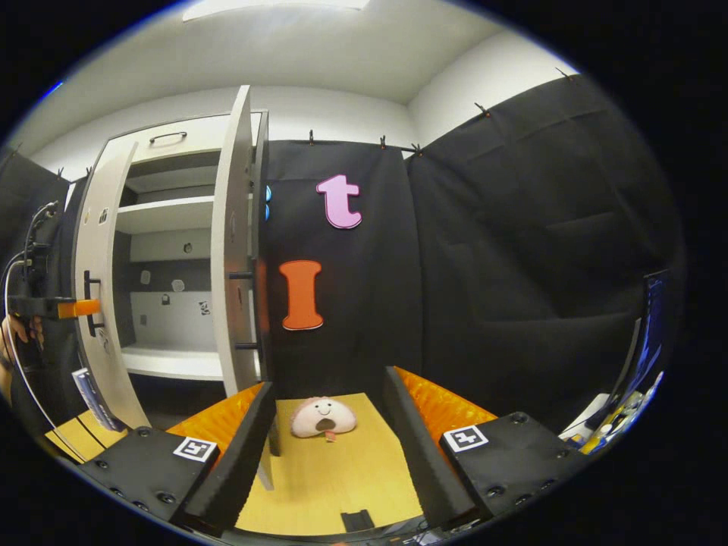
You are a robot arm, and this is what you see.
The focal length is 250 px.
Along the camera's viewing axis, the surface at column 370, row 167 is 109.7 centimeters out.
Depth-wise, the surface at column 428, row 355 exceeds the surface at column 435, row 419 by 93.7 centimeters.
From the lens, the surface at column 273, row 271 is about 91.8 centimeters away.
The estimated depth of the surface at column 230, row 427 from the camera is 7.5 centimeters.
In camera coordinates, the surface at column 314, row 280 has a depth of 96.6 centimeters.
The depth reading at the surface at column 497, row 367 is 75.9 centimeters.
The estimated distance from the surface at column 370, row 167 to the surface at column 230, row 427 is 122.2 centimeters.
